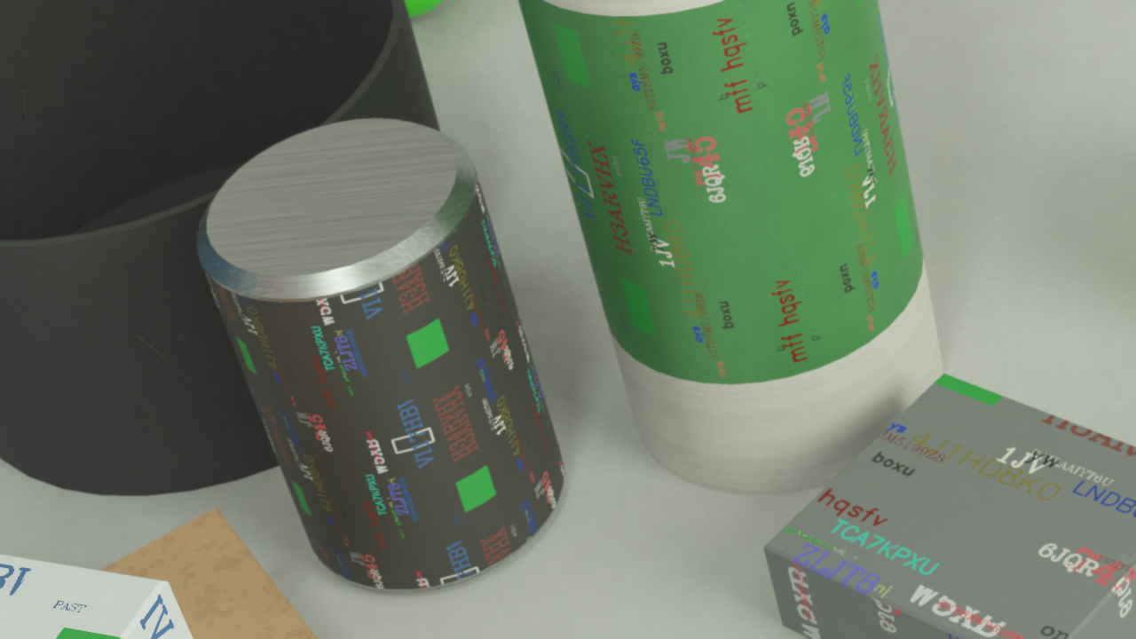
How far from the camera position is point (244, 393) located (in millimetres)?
753

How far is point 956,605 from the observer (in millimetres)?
626

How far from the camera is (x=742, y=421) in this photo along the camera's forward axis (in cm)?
69.9

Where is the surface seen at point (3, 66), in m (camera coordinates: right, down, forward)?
(-0.181, -0.081, 0.847)

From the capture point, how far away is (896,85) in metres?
0.852

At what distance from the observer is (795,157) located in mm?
650

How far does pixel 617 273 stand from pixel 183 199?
0.245m

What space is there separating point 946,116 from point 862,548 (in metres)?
0.224

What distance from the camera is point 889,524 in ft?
2.142

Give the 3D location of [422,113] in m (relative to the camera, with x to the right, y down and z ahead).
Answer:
(-0.043, -0.061, 0.778)

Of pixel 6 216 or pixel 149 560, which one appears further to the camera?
pixel 6 216

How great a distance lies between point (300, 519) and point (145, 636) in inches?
13.37

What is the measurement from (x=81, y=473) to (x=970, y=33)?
0.320 m

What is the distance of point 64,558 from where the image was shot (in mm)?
760

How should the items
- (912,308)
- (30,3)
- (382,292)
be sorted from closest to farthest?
(382,292)
(912,308)
(30,3)

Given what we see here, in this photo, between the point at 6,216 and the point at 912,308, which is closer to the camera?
the point at 912,308

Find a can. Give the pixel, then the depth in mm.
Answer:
(384, 352), 661 mm

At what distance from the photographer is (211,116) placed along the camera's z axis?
885 millimetres
